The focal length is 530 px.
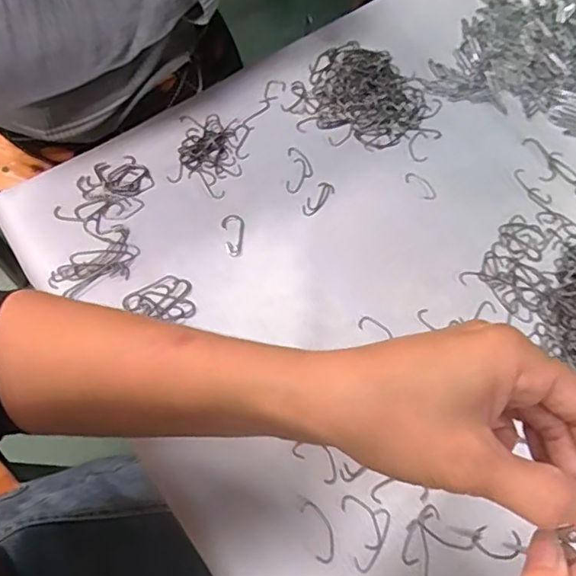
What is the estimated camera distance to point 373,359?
20.2 centimetres

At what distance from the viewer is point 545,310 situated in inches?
16.63

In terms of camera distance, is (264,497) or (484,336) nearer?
(484,336)

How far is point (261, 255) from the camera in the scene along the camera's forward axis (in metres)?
0.430

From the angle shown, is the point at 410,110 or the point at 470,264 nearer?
the point at 470,264

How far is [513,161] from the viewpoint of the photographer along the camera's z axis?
0.478 metres

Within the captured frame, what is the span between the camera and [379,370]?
0.647ft

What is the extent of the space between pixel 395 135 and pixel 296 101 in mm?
98

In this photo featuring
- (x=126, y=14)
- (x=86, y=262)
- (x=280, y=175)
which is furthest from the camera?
(x=280, y=175)

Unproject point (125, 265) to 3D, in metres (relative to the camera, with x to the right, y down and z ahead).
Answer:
(-0.129, -0.018, 0.424)

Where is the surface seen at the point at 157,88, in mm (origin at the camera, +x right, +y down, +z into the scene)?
(-147, -225, 598)

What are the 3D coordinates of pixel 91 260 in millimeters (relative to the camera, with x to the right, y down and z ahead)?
(-156, -21, 421)

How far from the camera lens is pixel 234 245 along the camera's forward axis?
1.422 ft

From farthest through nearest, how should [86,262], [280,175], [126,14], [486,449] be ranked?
[280,175] → [86,262] → [126,14] → [486,449]

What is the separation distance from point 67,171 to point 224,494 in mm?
297

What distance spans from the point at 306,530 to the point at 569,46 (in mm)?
515

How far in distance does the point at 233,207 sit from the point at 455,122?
0.744ft

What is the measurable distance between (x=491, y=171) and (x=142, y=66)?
380 millimetres

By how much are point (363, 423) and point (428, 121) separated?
0.384 metres

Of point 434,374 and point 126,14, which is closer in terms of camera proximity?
point 434,374

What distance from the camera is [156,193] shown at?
456 millimetres

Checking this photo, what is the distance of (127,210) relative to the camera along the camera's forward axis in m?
0.446

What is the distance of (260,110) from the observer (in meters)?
0.494
